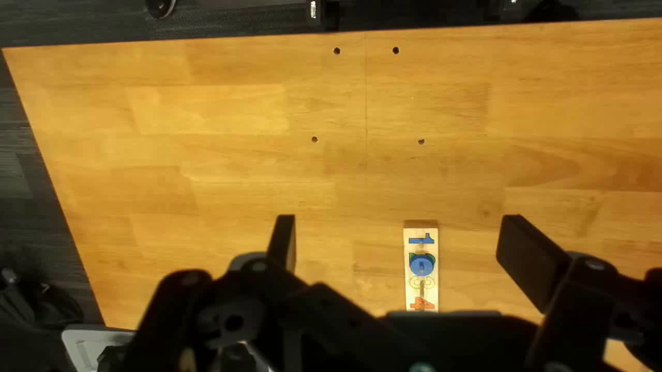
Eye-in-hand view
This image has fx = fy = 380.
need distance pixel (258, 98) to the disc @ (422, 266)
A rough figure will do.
38 centimeters
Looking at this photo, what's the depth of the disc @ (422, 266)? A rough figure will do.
63 centimeters
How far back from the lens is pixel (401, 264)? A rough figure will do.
65 centimeters
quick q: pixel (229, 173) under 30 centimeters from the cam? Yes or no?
no
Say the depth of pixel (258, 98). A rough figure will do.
58 centimeters
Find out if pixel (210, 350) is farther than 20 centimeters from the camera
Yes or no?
no
